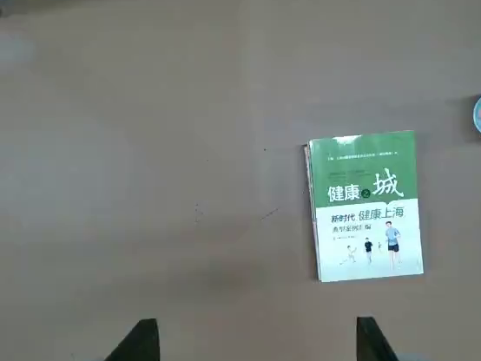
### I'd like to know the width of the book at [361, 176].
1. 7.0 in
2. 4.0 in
1

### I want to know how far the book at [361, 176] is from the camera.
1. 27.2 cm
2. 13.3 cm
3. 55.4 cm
3

